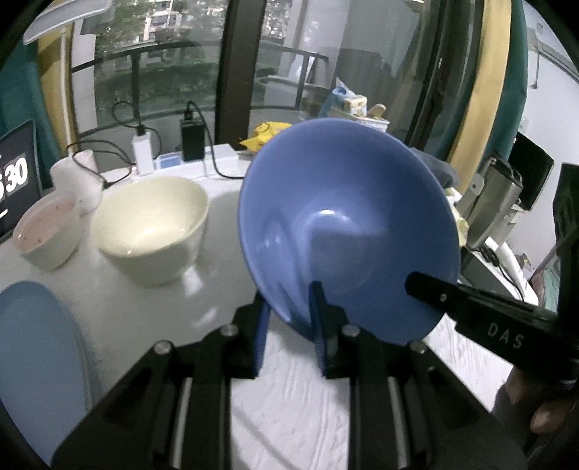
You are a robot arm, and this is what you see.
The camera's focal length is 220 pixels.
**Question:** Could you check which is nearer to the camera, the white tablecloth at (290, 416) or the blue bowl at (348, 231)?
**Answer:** The white tablecloth

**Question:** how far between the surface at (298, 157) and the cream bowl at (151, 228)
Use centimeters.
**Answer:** Roughly 19.0 centimeters

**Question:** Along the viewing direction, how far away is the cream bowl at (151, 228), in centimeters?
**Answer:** Roughly 22.7 centimeters

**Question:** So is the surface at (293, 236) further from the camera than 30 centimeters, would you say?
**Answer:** Nope

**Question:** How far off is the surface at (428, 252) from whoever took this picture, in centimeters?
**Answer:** Roughly 16.3 centimeters

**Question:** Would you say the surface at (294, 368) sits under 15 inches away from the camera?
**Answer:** Yep

